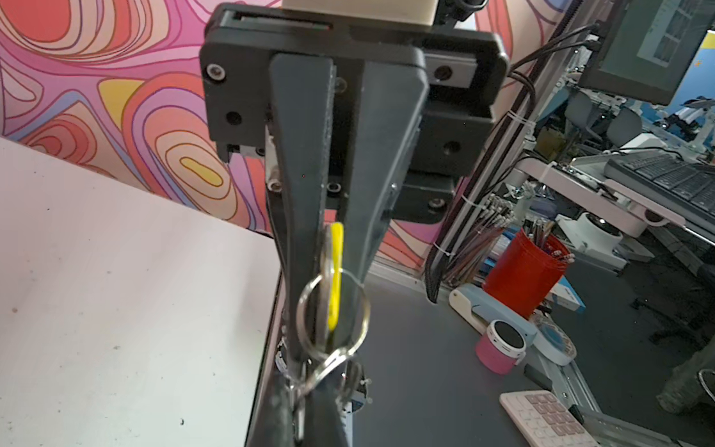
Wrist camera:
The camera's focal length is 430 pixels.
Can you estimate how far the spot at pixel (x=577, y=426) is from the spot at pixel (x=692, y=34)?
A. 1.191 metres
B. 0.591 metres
B. 0.591 metres
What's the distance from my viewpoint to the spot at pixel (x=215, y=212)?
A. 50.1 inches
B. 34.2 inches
B. 34.2 inches
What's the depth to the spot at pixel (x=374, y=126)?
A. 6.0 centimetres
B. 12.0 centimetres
B. 12.0 centimetres
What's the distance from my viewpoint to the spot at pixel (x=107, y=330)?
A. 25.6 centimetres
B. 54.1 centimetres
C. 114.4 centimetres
B. 54.1 centimetres
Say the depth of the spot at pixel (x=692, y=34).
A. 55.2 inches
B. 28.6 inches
B. 28.6 inches
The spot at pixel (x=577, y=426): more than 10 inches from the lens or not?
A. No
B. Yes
B. Yes
